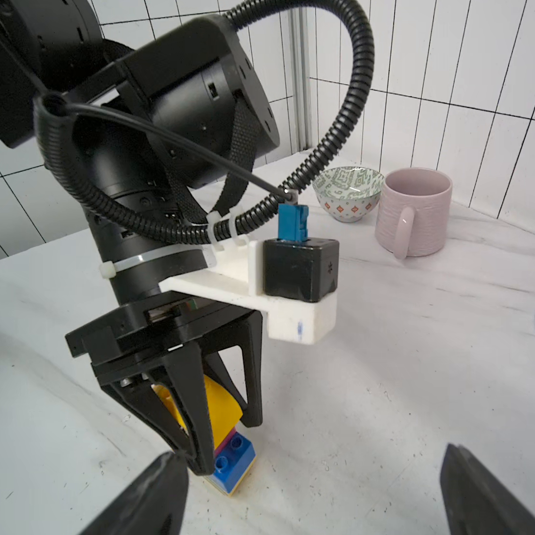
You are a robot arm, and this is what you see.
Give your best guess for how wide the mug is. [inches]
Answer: The estimated width of the mug is 3.6 in.
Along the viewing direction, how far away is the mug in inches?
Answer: The camera sees the mug at a depth of 15.7 in.
